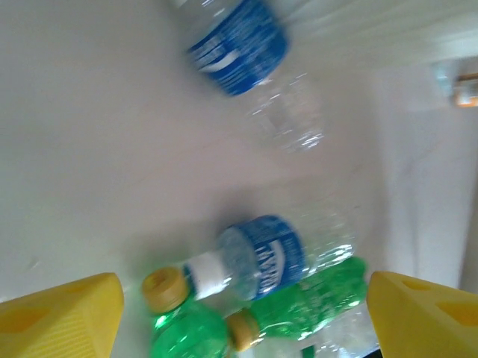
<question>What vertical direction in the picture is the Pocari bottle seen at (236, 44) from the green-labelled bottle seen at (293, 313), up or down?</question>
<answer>up</answer>
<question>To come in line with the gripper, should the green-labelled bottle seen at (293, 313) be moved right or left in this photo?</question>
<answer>left</answer>
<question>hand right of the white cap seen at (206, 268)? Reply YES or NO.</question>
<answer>YES</answer>
